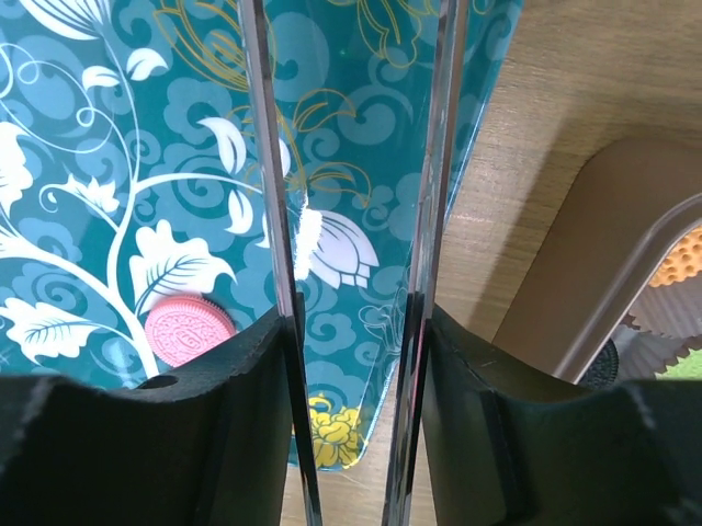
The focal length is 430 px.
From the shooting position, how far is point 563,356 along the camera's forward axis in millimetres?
151

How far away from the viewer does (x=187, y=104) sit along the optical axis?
157 mm

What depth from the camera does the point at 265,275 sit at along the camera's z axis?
0.641ft

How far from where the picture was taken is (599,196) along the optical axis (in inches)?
5.88

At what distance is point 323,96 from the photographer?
15.3 centimetres

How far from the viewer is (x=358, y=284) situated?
195 millimetres

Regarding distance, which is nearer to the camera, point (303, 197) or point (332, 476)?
point (303, 197)

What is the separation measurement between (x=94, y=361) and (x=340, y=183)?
173mm

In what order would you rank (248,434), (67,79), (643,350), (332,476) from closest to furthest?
(248,434) → (67,79) → (643,350) → (332,476)

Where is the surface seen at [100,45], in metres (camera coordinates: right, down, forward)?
(-0.089, -0.077, 0.148)

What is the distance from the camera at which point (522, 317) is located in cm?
18.8

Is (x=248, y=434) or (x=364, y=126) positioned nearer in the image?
(x=248, y=434)

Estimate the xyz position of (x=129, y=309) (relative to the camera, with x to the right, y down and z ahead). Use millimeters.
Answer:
(-112, 21, 211)

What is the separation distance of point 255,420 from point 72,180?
0.152m

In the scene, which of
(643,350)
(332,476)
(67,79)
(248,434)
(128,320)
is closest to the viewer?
(248,434)

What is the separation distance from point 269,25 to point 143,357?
0.178 m

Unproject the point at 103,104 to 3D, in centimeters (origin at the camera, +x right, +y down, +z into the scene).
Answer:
(-9.4, -6.1, 15.9)

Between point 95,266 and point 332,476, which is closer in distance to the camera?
point 95,266

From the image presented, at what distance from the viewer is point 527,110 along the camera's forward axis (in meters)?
0.155

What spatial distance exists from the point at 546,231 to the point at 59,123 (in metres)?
0.200

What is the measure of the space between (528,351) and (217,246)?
0.458 ft

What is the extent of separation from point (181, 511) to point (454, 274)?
159mm

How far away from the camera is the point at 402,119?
0.156 metres
